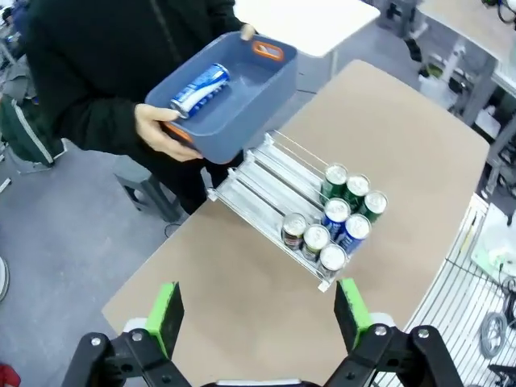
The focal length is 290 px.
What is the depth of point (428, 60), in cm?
222.9
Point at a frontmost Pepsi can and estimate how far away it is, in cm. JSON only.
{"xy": [189, 101], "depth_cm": 54.4}
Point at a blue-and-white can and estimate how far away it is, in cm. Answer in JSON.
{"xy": [357, 226], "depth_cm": 55.7}
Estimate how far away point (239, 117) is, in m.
0.476
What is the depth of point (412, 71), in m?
2.215
